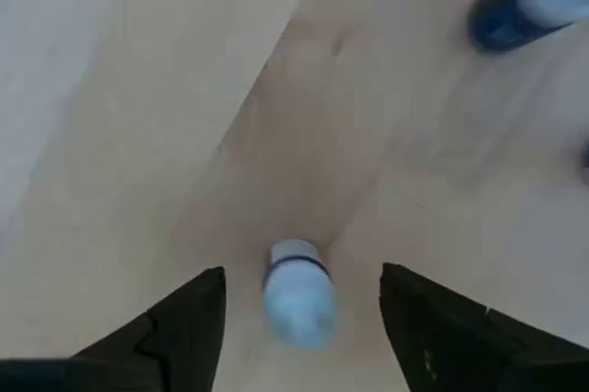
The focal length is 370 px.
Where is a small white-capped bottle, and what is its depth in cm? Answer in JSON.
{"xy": [296, 291], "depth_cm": 8.6}
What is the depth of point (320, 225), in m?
0.12
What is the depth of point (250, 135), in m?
0.11
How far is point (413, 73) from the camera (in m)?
0.11
